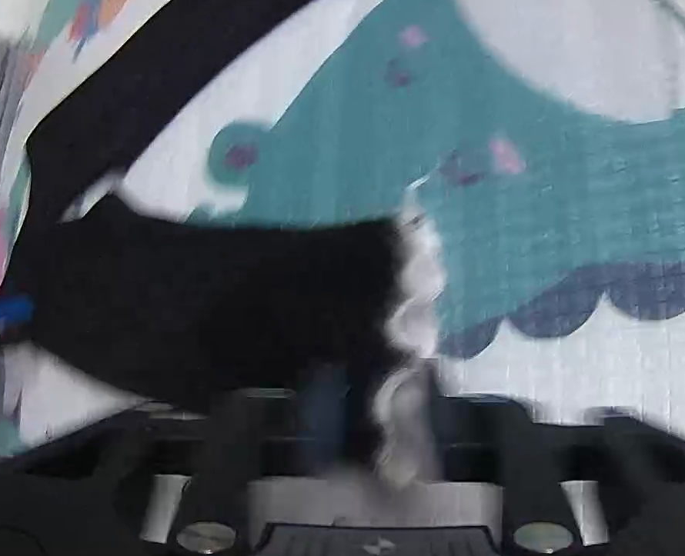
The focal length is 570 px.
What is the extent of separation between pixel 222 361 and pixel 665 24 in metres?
0.238

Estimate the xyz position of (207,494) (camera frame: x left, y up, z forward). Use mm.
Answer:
(17, -28, 68)

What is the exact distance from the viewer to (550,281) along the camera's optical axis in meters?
0.176

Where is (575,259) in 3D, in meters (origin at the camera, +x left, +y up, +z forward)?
(-0.074, 0.005, 0.172)

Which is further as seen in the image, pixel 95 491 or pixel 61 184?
pixel 61 184

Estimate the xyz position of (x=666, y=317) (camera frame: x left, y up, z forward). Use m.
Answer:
(-0.095, -0.013, 0.149)

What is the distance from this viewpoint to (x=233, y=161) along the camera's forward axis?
11.74 inches

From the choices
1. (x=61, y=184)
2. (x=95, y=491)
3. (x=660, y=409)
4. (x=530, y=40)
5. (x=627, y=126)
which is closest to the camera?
(x=95, y=491)

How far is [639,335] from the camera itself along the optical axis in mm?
154

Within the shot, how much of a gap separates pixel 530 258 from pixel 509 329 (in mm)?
25

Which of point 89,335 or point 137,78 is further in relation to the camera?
point 137,78

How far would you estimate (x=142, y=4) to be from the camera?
1.469 ft

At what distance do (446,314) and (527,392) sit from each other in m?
0.041

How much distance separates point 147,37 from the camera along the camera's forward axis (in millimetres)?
414

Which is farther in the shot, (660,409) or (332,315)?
(332,315)

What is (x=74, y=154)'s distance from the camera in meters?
0.447

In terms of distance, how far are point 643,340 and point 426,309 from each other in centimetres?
7.9

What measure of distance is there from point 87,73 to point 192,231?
1.007 ft

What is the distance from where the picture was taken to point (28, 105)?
0.629m

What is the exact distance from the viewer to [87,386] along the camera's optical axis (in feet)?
1.182

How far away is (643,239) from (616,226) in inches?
0.40

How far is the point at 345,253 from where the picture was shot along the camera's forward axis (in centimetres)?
23.4

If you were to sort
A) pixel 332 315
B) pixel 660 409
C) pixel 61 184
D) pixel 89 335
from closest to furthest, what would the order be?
pixel 660 409 → pixel 332 315 → pixel 89 335 → pixel 61 184
